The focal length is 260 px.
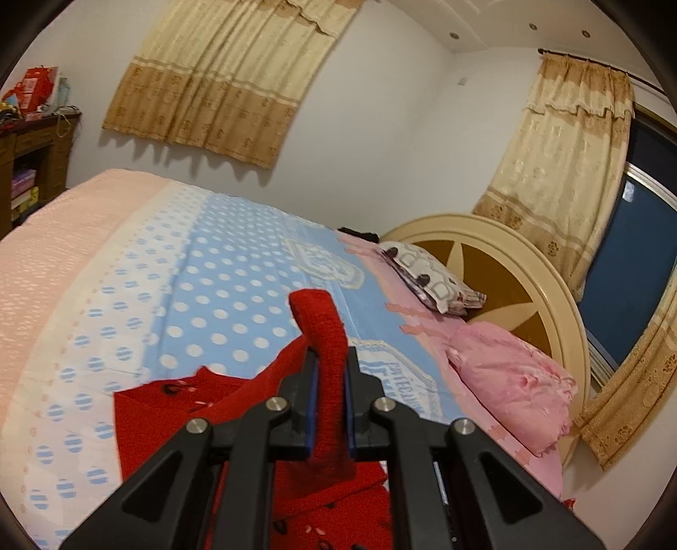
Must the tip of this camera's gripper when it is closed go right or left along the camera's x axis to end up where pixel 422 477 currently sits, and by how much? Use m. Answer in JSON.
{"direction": "right", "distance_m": 0.022}

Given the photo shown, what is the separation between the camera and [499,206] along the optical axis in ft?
3.873

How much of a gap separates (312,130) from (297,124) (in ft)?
0.442

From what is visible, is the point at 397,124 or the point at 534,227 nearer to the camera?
the point at 534,227

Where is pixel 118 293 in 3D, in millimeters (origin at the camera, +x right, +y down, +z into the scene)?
(-425, 9, 388)

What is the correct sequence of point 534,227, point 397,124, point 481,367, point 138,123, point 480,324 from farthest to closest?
1. point 397,124
2. point 138,123
3. point 534,227
4. point 480,324
5. point 481,367

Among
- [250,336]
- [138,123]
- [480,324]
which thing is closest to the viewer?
[250,336]

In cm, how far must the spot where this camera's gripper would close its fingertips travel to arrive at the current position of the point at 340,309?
62.0

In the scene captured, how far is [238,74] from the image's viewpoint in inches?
50.89

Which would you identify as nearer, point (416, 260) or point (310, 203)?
point (416, 260)

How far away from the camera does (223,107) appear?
1412 mm

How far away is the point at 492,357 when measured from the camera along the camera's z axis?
27.52 inches

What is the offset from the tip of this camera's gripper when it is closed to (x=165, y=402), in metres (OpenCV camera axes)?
(-0.235, 0.127, 0.157)

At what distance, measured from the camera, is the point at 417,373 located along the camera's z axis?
2.128 ft

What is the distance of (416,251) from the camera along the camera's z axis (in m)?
1.317

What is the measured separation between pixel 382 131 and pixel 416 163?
1.435 feet

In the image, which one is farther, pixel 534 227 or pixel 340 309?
pixel 534 227

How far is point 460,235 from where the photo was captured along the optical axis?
1376 millimetres

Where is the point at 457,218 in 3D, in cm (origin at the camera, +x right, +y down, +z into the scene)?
(77.3, -42.7, 141.0)

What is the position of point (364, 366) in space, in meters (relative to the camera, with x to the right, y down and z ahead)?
(0.076, 0.180, 0.579)

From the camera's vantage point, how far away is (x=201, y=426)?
0.204ft

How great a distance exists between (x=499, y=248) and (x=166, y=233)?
1449 millimetres

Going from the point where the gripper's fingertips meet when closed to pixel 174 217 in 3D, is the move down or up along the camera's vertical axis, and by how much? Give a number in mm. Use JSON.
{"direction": "up", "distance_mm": 272}

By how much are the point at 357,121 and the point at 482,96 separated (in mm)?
1054

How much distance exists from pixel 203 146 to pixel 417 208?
165.2cm

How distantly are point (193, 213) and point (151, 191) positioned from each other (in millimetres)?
244

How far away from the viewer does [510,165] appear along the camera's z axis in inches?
43.25
